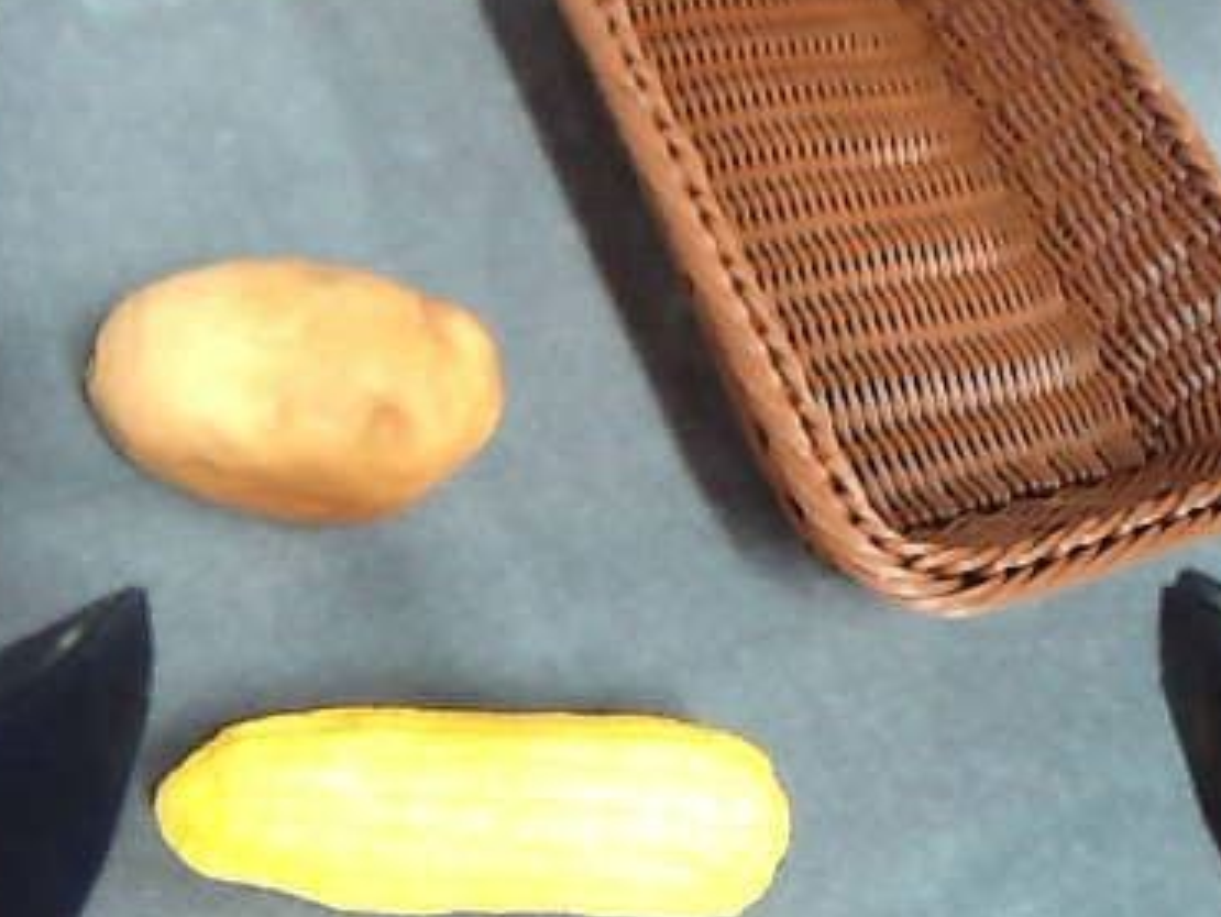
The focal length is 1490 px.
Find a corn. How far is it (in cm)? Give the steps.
Pixel: (361, 809)
Opposite edges: (156, 803), (786, 819)
Size in the image = sqrt((786 - 156)**2 + (819 - 803)**2) = 630 px
Actual size ~ 13.4 cm
Depth = focal length * actual size / size in the image = 1490 * 13.4 / 630 = 31.7 cm
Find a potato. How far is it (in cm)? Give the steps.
Pixel: (301, 390)
Opposite edges: (93, 353), (493, 426)
Size in the image = sqrt((493 - 93)**2 + (426 - 353)**2) = 407 px
Actual size ~ 9.1 cm
Depth = focal length * actual size / size in the image = 1490 * 9.1 / 407 = 33.3 cm
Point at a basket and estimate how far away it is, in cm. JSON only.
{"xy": [1021, 354], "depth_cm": 47.5}
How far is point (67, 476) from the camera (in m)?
0.360
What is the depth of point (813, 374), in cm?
44.5
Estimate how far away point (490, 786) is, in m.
0.315
